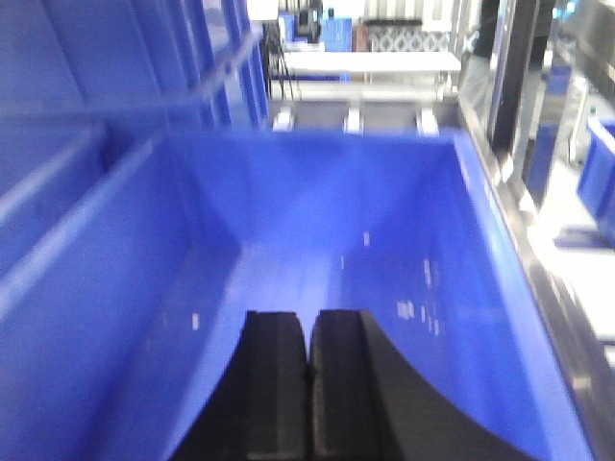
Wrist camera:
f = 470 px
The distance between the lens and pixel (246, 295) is 0.555 meters.
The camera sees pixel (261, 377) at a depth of 0.088 meters.
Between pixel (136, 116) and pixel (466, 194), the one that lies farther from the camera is pixel (136, 116).
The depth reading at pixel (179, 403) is 0.440 meters.
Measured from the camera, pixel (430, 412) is 0.076 meters away.
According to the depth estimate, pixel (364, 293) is 0.550 meters from the camera.
